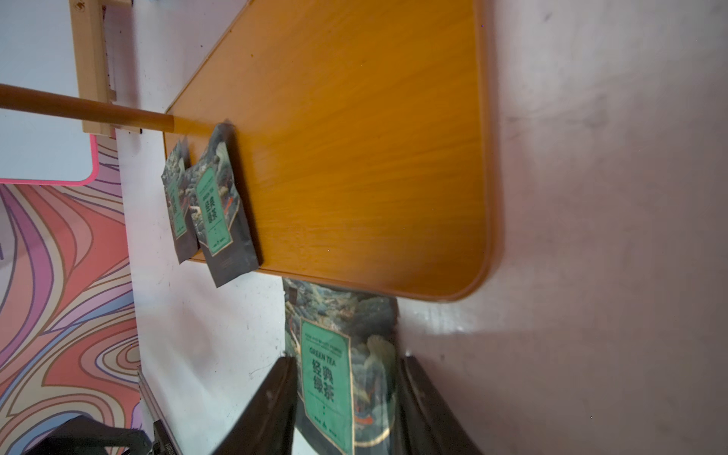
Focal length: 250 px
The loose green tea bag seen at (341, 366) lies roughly 0.5 in from the fingertips.
